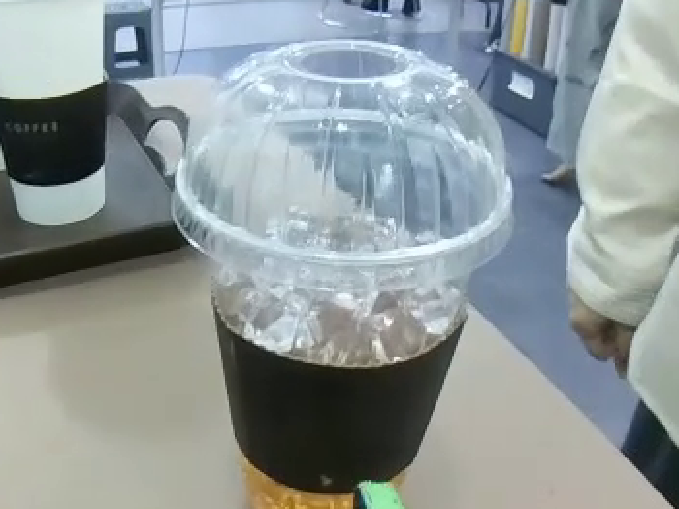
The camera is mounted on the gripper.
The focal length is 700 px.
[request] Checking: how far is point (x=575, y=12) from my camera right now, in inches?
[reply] That's 96.2 in.
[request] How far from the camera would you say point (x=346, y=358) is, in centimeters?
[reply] Depth: 18.3 cm.
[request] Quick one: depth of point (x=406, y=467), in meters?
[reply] Estimated at 0.226 m.
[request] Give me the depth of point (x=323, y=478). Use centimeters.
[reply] Somewhere near 21.2 cm.
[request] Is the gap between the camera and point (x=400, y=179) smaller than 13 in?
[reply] yes
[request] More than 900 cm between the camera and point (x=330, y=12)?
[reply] no
